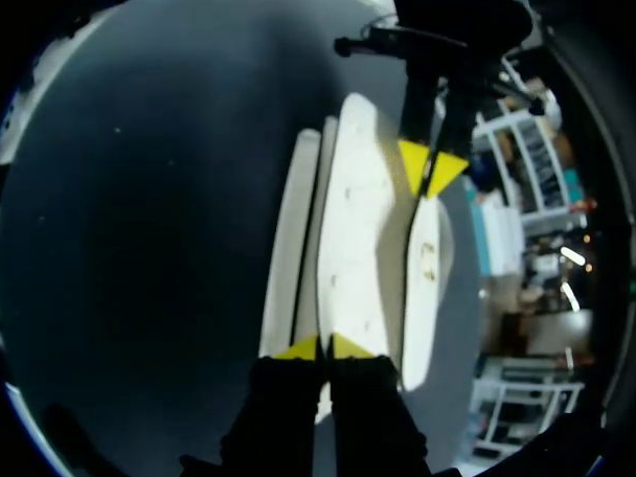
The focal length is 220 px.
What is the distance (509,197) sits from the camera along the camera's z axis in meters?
1.833

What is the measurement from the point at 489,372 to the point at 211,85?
12.688 feet

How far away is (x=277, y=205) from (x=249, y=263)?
0.045 metres

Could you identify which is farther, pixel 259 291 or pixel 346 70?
pixel 346 70

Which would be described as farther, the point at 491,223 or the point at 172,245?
the point at 491,223

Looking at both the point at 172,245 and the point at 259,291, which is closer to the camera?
the point at 172,245

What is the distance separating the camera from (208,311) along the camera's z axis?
11.6 cm

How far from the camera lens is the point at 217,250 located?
0.126m

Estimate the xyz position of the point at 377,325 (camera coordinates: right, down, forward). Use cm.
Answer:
(3.6, 5.3, 12.4)

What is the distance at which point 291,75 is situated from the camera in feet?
0.606

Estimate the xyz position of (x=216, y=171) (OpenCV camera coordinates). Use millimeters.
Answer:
(-68, -46, 133)

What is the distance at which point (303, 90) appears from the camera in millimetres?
190

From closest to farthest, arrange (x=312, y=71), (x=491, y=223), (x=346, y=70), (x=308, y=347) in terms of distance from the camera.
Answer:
(x=308, y=347) → (x=312, y=71) → (x=346, y=70) → (x=491, y=223)

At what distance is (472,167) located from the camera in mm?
2322

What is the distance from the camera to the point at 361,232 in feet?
0.404

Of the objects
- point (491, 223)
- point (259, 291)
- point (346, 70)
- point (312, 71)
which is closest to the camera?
point (259, 291)

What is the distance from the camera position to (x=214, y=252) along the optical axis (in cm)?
12.5

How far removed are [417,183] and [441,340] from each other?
0.242 metres

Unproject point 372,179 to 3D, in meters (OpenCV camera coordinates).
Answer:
(0.034, -0.037, 0.134)

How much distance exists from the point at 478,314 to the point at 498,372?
324.3 cm

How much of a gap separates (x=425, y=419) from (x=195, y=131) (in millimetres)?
432

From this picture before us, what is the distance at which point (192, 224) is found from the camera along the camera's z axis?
0.120 meters

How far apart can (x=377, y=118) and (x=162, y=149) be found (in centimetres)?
15.2
